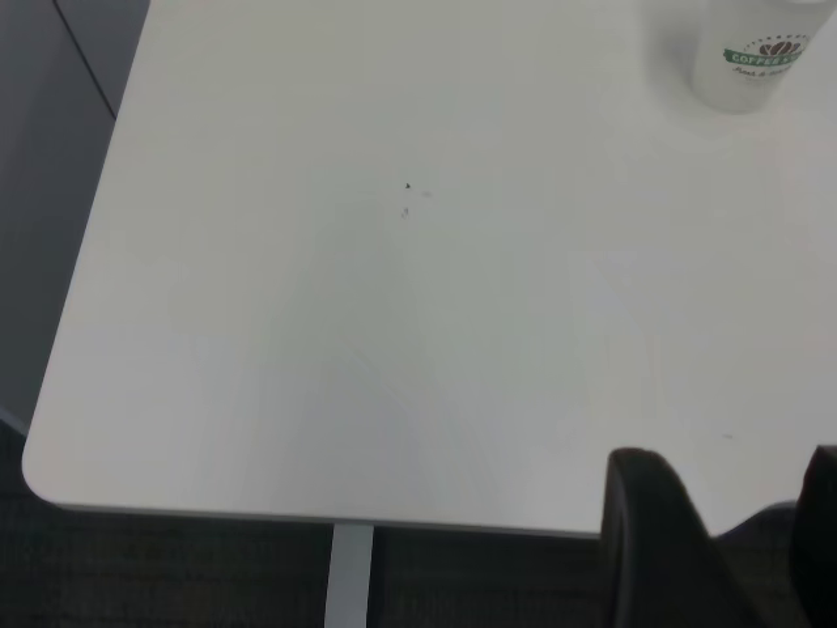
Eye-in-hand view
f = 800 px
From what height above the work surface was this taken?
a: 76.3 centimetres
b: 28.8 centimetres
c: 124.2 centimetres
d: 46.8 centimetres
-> d
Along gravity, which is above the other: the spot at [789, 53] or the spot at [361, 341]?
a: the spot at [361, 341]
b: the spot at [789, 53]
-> b
